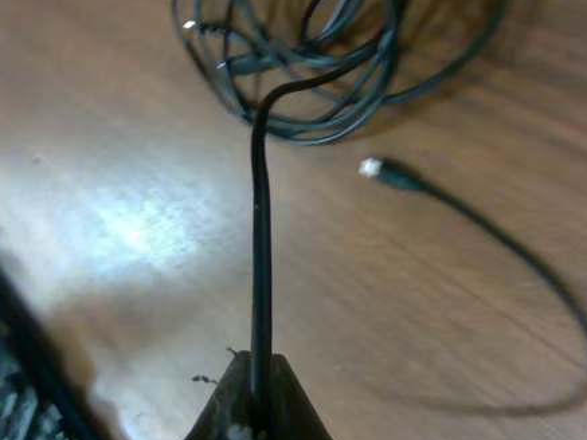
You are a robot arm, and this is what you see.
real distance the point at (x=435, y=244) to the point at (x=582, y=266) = 5.5 centimetres
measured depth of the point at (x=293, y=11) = 24.6 centimetres
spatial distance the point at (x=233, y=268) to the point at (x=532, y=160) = 16.6 centimetres
